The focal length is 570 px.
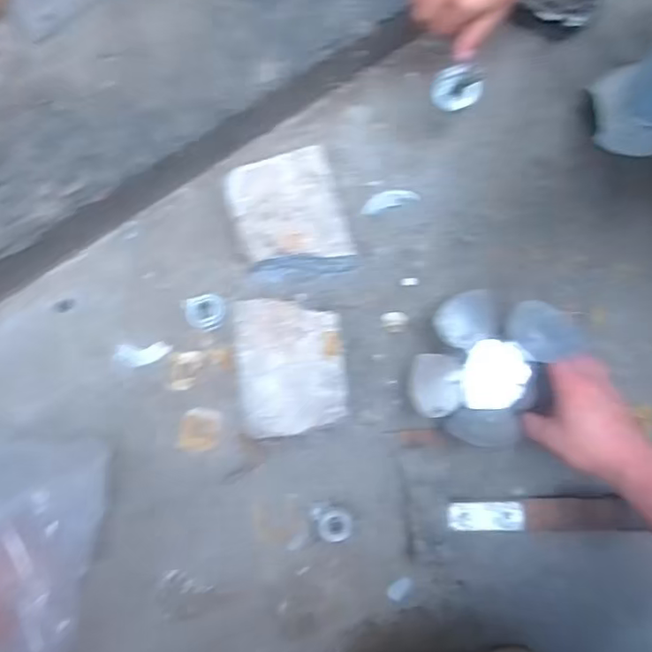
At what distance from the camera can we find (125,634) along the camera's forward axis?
1.901 ft

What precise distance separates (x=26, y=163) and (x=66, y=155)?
38 mm

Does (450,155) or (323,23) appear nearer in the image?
(323,23)

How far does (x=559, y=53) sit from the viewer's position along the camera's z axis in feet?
2.15

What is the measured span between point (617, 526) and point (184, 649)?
466mm

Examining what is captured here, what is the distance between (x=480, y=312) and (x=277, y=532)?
0.31 meters

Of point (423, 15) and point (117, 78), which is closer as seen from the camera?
point (423, 15)

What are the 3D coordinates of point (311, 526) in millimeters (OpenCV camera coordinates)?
(-15, 211, 596)

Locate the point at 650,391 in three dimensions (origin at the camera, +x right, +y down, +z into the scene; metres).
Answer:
(0.358, 0.073, 0.627)

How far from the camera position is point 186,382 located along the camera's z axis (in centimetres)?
60.6

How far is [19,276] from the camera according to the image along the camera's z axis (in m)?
0.62

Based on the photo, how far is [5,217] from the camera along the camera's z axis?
1.772ft

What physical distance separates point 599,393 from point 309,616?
367mm

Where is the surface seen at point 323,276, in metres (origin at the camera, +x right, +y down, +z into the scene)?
(-0.002, -0.053, 0.618)

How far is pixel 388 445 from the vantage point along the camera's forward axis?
0.60 metres

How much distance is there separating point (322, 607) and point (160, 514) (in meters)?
0.20

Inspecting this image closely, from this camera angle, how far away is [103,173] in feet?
1.79

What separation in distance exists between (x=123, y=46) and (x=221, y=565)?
535 millimetres

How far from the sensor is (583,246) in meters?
0.63

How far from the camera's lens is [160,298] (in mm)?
622

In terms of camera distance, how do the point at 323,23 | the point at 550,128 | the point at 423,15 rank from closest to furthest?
the point at 423,15 → the point at 323,23 → the point at 550,128

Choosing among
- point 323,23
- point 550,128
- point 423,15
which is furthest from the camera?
point 550,128

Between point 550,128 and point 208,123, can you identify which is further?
point 550,128
